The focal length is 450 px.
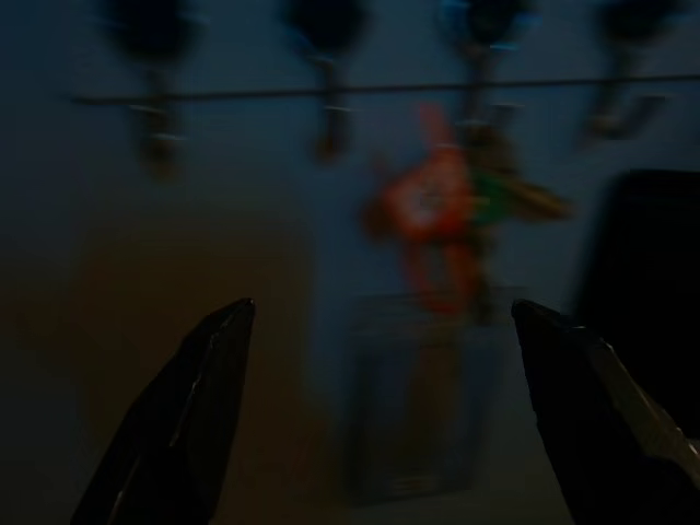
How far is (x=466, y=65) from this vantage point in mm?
131

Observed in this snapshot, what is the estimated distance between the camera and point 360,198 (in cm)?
14.2

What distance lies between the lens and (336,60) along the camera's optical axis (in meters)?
0.125

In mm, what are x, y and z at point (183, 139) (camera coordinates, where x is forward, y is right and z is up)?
(127, -49, 35)

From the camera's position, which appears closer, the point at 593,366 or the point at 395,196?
the point at 593,366

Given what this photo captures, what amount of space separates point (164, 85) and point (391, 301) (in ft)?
0.317

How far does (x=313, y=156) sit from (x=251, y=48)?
0.034m

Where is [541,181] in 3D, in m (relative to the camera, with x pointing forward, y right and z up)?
(0.148, 0.062, 0.027)

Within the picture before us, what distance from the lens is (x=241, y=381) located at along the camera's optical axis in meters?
0.091

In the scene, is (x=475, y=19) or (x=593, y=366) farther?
(x=475, y=19)

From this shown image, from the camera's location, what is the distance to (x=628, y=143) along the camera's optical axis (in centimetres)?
14.9

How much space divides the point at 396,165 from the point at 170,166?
6.7 cm

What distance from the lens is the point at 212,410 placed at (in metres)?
0.077

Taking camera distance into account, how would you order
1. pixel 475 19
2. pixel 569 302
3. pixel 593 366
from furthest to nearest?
1. pixel 569 302
2. pixel 475 19
3. pixel 593 366

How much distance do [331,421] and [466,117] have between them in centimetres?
12.1

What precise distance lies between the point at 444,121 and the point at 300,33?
0.160ft

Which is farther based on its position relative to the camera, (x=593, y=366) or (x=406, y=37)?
(x=406, y=37)

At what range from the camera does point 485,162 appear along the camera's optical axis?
14.2 cm

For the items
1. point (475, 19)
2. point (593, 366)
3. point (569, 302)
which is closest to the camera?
point (593, 366)

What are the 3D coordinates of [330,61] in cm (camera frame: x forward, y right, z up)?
(12.5, -0.7, 5.7)

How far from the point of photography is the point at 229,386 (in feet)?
0.273

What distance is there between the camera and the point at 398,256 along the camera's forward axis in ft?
0.499
